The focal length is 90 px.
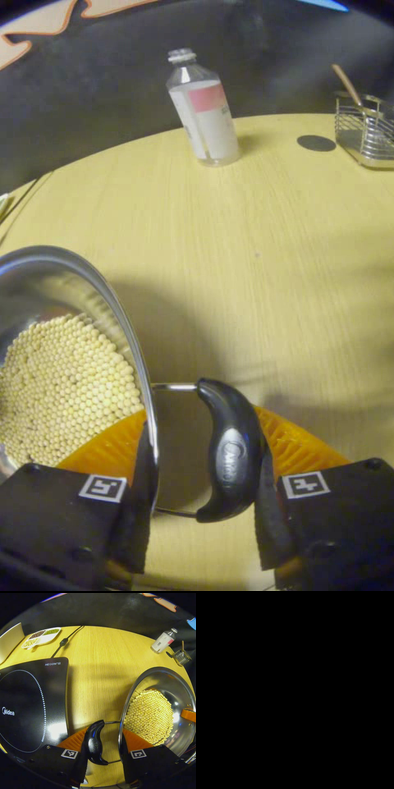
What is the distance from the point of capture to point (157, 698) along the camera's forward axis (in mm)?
166

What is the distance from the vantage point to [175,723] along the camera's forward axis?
0.147 metres

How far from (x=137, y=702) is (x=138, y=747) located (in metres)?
0.108

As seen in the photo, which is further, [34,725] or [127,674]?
[127,674]

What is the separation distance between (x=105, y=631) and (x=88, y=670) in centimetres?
22.5

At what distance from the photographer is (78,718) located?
146mm

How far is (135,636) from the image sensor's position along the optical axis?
0.292m

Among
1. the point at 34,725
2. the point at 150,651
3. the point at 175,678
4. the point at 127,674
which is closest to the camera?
the point at 34,725

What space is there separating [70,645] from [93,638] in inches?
3.17

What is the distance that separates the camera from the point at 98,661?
0.198 m

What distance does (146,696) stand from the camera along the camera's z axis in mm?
165

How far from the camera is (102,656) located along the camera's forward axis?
0.677 ft

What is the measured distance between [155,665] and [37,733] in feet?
1.181

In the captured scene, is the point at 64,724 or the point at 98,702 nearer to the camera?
the point at 64,724

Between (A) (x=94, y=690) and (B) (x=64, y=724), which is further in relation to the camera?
(A) (x=94, y=690)

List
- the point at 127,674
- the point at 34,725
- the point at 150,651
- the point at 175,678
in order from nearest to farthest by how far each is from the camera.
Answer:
the point at 34,725 < the point at 175,678 < the point at 127,674 < the point at 150,651

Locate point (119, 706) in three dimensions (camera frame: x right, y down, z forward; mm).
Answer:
(44, 35, 170)

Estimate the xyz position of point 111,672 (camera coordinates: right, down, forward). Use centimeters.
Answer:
(3.1, -4.7, 19.2)

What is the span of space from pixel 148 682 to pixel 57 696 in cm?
15.9

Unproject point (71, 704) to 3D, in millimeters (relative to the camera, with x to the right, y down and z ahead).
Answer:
(-50, 29, 154)

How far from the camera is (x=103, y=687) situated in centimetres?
17.6

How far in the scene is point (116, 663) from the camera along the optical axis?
0.670ft

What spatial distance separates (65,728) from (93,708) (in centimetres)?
7.1
